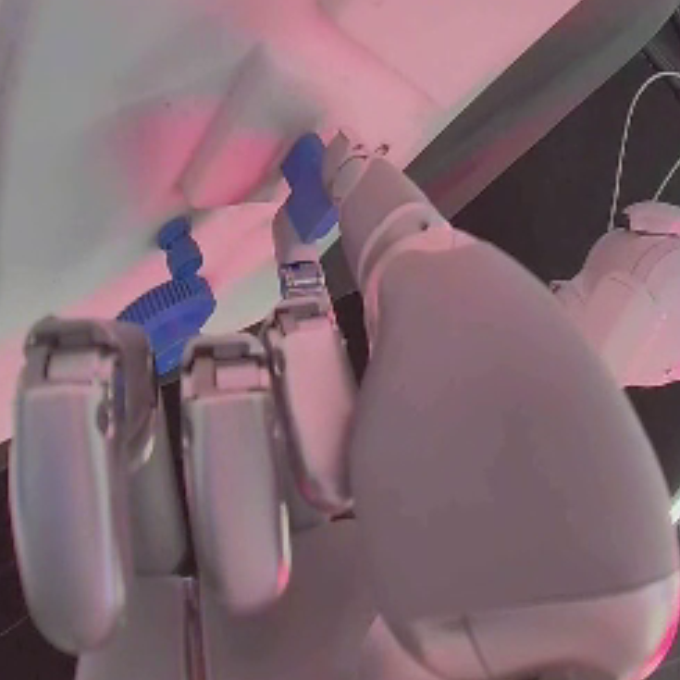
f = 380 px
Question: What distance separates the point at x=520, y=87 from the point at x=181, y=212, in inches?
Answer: about 9.8 inches

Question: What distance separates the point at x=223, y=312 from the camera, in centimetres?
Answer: about 26.5 centimetres

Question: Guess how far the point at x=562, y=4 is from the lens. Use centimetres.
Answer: about 14.1 centimetres

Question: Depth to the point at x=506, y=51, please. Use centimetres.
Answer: about 16.1 centimetres

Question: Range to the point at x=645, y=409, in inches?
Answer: about 33.6 inches

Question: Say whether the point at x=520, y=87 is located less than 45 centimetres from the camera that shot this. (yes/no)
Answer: yes

